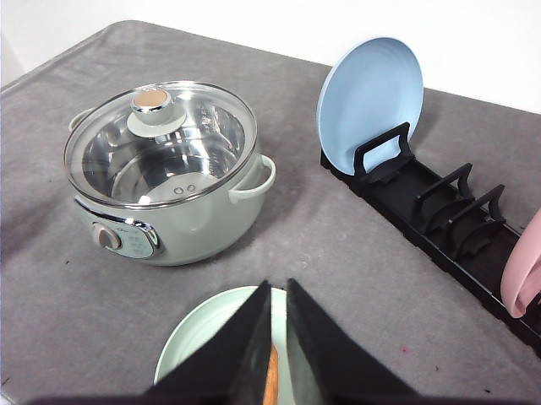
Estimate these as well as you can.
Input: Estimate how far from the lens the spot at (4, 276) is. (in millimeters)
Output: 518
Input: Find the distance between the spot at (147, 254) and the camera. (in millimeters)
Output: 448
Input: Camera-to-green plate range? (in millimeters)
Output: 445
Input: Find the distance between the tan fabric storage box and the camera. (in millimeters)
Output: no tan fabric storage box in this image
Input: Along the viewing direction, how far away is the pink plate? (in millimeters)
Output: 357
